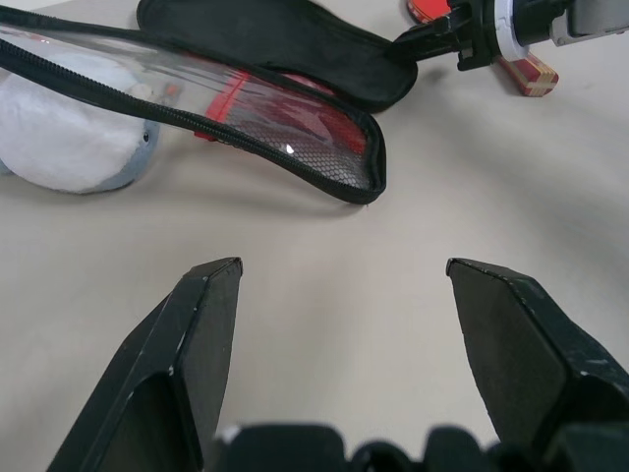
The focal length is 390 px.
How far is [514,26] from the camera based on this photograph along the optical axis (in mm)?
267

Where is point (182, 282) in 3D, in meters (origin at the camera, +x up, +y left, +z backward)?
(-0.009, 0.026, -0.076)

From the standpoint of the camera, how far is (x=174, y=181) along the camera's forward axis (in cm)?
23.0

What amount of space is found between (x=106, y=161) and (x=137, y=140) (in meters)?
0.019

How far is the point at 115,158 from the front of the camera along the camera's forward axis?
20.1 cm

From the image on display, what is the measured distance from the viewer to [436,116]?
31.0 centimetres

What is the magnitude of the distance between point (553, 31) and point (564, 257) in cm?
15.3

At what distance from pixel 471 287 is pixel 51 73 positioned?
0.176m

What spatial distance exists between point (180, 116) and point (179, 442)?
0.490 ft

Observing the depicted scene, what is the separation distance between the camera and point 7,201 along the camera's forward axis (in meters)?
0.209

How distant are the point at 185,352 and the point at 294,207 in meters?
0.174

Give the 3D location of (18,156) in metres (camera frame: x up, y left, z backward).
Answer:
(0.040, 0.148, -0.190)

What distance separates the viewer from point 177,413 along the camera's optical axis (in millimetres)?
62

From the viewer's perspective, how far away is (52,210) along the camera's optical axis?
8.21 inches

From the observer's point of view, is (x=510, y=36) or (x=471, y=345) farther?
(x=510, y=36)

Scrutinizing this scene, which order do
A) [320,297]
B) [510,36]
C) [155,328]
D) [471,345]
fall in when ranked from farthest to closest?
[510,36], [320,297], [471,345], [155,328]

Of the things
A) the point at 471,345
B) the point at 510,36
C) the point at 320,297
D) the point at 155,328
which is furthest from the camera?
the point at 510,36

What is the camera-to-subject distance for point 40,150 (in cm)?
19.0

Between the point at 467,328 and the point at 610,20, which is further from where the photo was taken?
the point at 610,20

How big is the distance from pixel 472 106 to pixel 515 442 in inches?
12.20

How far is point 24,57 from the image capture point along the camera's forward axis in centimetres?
15.1

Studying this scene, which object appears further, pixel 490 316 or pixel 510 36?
pixel 510 36

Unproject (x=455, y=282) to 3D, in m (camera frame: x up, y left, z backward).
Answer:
(-0.012, -0.037, -0.102)
